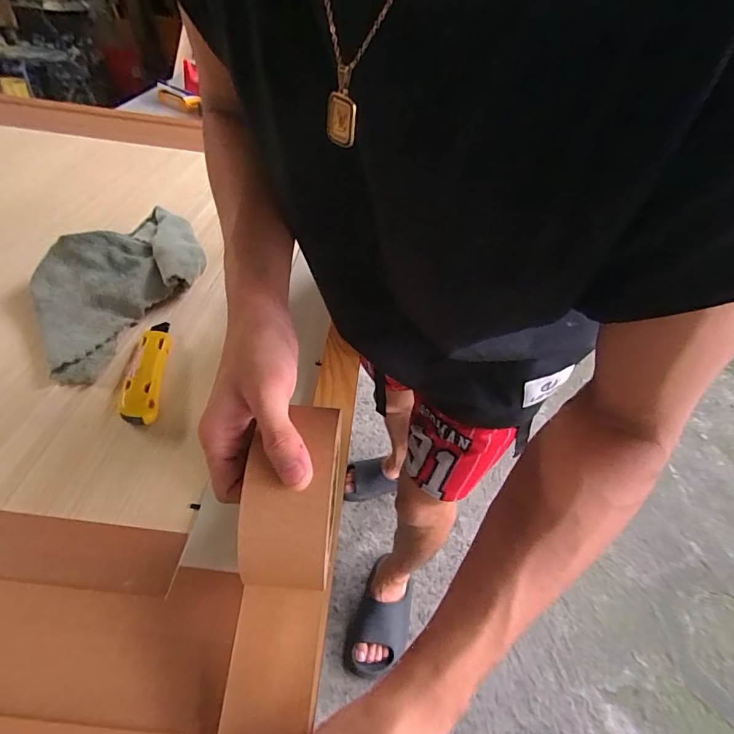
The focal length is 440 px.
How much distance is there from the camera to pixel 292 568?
0.797 feet

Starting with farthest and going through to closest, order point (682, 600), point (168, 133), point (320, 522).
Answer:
1. point (168, 133)
2. point (682, 600)
3. point (320, 522)

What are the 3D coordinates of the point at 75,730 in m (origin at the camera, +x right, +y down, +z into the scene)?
(-0.163, 0.204, 0.247)

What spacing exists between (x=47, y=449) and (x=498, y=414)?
442 mm

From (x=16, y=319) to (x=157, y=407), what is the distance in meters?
0.23

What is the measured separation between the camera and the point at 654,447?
26.8 cm

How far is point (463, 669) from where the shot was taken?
0.795 ft

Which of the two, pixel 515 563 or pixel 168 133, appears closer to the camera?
pixel 515 563

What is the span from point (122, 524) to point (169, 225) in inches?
16.46

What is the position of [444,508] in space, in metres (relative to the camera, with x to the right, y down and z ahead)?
(0.120, 0.217, 0.679)

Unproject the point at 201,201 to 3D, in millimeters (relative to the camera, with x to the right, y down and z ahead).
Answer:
(-282, -281, 752)

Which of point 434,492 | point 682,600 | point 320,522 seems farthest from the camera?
point 682,600

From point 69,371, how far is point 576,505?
470 mm

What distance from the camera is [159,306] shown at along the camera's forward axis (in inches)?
20.86

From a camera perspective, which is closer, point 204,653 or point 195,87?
point 204,653

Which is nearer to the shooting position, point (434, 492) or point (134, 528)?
point (134, 528)

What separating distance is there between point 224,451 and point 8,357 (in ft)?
1.16

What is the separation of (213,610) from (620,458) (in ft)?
0.94

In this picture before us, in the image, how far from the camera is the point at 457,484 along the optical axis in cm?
58.5

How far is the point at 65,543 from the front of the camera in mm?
329

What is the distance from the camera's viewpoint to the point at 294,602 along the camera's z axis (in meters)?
0.27

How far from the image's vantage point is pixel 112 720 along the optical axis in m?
0.25

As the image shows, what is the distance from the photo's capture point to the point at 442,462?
56.3 cm
